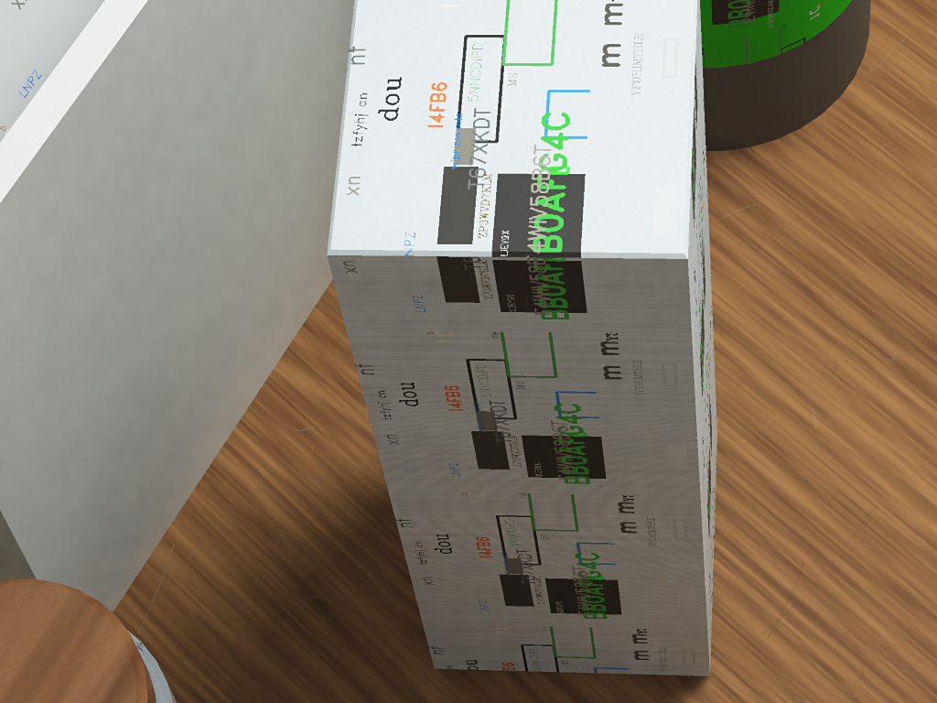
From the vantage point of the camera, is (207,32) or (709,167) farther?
(709,167)

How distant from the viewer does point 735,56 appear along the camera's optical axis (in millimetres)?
761

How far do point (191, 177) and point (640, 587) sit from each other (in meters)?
0.144

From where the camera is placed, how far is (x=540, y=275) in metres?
0.558

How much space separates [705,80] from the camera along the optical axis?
771mm

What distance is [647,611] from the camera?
0.691m

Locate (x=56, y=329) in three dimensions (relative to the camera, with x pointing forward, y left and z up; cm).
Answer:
(65.4, 9.3, 0.5)

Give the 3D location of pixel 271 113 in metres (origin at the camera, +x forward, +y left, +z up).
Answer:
(0.712, 0.049, 0.058)

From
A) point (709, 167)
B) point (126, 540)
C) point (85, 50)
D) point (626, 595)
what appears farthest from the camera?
point (709, 167)

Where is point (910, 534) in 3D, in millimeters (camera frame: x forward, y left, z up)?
(737, -113, -47)

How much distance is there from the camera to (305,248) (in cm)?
76.5

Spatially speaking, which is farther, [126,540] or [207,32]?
[126,540]

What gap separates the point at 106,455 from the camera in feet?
2.315

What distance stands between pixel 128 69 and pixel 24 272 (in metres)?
0.050

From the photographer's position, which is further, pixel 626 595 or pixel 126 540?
pixel 126 540

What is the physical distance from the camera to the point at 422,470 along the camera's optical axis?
63.4 centimetres

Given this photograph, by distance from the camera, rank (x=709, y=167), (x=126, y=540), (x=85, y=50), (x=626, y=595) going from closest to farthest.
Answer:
(x=85, y=50) < (x=626, y=595) < (x=126, y=540) < (x=709, y=167)

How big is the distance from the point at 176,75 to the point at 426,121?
107 millimetres

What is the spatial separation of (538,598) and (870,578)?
96 mm

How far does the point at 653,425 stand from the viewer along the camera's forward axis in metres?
0.608

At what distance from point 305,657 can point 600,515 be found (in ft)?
0.396

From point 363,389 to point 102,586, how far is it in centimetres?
15.8

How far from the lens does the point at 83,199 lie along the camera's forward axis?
641 mm
